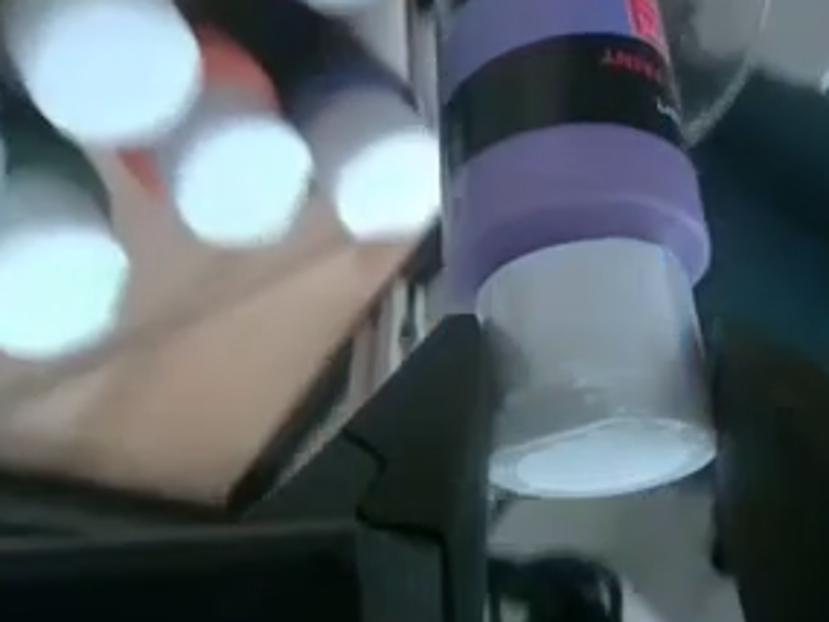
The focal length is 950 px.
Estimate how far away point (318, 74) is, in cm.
21.5
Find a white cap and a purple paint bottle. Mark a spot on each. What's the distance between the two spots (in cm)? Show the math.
White cap: pixel (583, 306), depth ≈ 10.2 cm
Purple paint bottle: pixel (577, 233), depth ≈ 10.8 cm
Offset across the image ≈ 0.8 cm
Depth offset = 10.8 − 10.2 = 0.6 cm
Total distance = √(offset across the image² + depth offset²) = √(0.8² + 0.6²) = 1.0 cm
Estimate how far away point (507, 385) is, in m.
0.086
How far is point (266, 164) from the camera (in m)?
0.184
